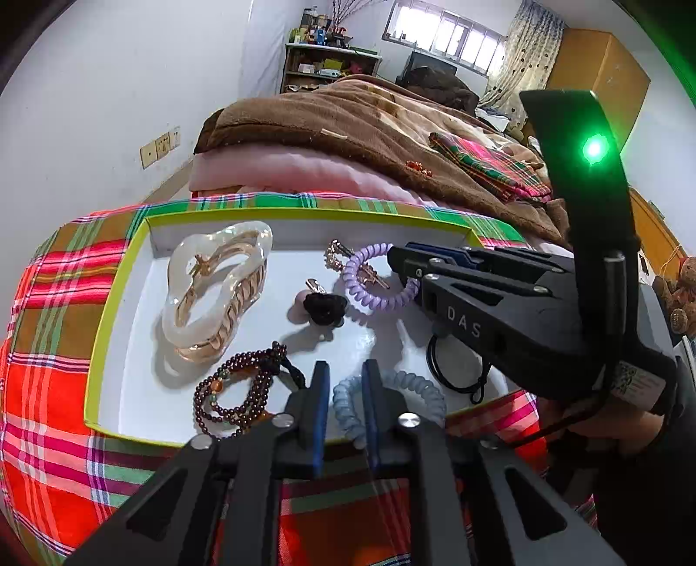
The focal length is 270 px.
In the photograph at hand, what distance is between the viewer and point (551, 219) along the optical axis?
58.5 centimetres

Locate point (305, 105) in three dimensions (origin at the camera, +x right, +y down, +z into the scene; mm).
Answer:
(-68, -340, 375)

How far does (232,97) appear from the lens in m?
1.098

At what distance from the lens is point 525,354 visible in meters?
0.071

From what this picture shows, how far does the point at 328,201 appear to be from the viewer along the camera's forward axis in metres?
0.248

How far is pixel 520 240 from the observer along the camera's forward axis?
311 mm

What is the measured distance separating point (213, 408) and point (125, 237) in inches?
6.99

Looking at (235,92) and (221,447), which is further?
(235,92)

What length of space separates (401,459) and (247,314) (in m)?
0.130

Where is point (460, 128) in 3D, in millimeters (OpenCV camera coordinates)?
(446, -656, 803)

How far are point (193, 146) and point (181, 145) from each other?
3.84 inches

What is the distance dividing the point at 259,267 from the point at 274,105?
1.220 ft

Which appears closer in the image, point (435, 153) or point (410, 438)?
point (410, 438)

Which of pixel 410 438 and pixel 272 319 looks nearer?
pixel 410 438

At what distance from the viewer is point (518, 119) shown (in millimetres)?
1658

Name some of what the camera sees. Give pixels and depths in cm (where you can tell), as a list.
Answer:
- white green-rimmed tray [130, 270]: 13.5 cm
- pale-blue spiral hair tie [433, 395]

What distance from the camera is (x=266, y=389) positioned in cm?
12.8

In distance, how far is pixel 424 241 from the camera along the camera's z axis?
226 millimetres
